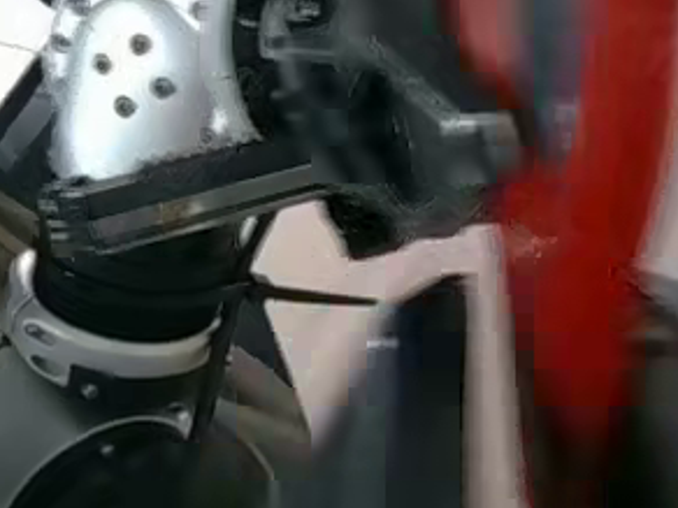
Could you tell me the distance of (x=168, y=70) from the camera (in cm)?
23.8

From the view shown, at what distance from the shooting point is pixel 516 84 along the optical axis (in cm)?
7.3

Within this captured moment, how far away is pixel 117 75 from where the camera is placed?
240 millimetres

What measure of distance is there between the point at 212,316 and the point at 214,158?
0.133 m

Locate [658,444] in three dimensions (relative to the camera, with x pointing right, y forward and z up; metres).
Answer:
(0.023, 0.065, -0.014)

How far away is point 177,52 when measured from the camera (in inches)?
9.36

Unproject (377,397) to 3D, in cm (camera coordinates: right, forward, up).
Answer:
(0.3, 7.2, -1.1)

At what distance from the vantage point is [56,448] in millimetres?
278

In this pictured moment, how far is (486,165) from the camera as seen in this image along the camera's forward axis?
7.2cm

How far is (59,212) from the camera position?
6.30 inches

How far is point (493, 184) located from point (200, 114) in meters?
0.180

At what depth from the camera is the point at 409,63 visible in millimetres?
81

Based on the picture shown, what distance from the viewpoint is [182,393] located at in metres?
0.290

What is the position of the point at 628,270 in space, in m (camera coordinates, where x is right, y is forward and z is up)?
(0.021, 0.065, -0.001)
